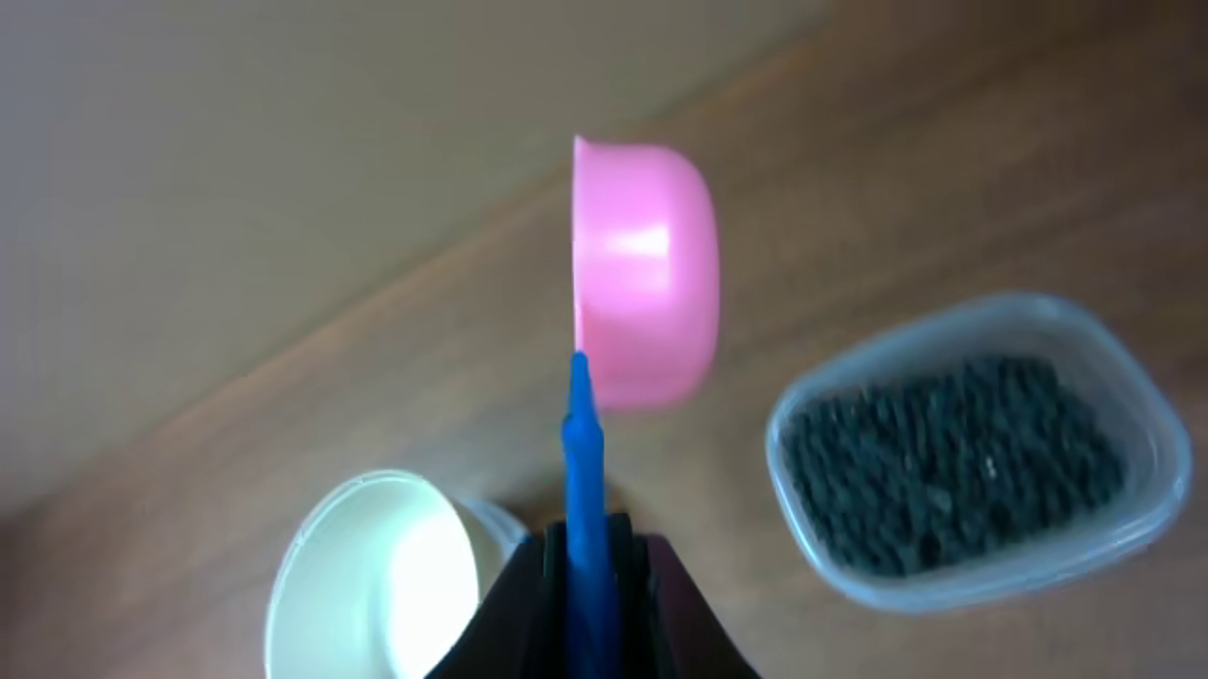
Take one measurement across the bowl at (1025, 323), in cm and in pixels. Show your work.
Physical span: about 12.6 cm
Edge pixels: (930, 318), (1027, 592)
Span in the image = sqrt((1027 - 930)^2 + (592 - 318)^2) = 291 px
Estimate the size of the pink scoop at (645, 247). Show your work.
Physical span: about 6.2 cm
Edge pixels: (645, 146), (645, 406)
Span in the image = 406 - 146 = 260 px
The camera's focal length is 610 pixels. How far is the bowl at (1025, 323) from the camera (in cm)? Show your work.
Distance = focal length * physical span / span in the image = 610 * 12.6 / 291 = 26.4 cm
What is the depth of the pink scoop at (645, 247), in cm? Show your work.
Distance = focal length * physical span / span in the image = 610 * 6.2 / 260 = 14.5 cm
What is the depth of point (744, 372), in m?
0.412
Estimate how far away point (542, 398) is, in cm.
48.0
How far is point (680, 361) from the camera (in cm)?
14.1
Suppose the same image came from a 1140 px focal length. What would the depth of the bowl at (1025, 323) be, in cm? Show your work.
Distance = focal length * physical span / span in the image = 1140 * 12.6 / 291 = 49.4 cm
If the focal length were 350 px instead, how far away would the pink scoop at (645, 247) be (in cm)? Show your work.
Distance = focal length * physical span / span in the image = 350 * 6.2 / 260 = 8.3 cm
